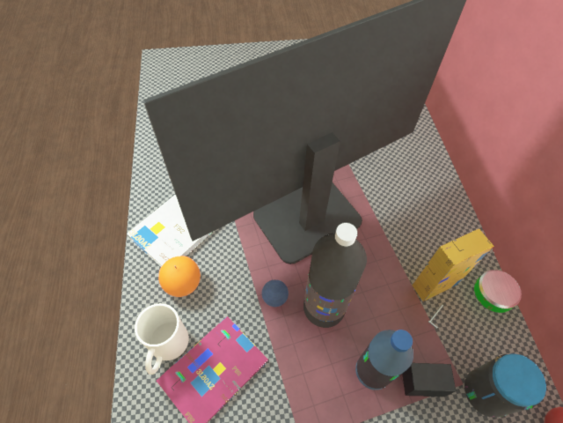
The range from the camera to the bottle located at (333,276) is 63.3 cm.
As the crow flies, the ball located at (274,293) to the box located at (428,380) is 31.8 cm.
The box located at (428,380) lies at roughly 72.3 cm from the camera.
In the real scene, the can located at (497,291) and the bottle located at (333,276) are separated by 42.7 cm, point to point.
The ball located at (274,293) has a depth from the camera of 81.4 cm.
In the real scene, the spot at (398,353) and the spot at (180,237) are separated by 52.5 cm, point to point.
